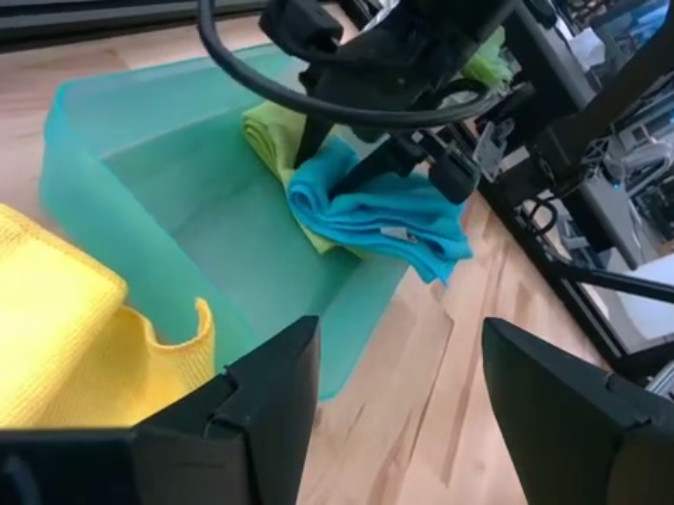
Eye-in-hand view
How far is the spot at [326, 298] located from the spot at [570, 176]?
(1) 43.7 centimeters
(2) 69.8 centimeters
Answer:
1
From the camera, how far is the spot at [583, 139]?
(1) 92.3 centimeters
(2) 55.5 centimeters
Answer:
2
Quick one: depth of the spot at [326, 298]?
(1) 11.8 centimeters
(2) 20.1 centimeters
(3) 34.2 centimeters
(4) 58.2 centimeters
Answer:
3
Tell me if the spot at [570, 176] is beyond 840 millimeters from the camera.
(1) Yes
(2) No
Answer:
2
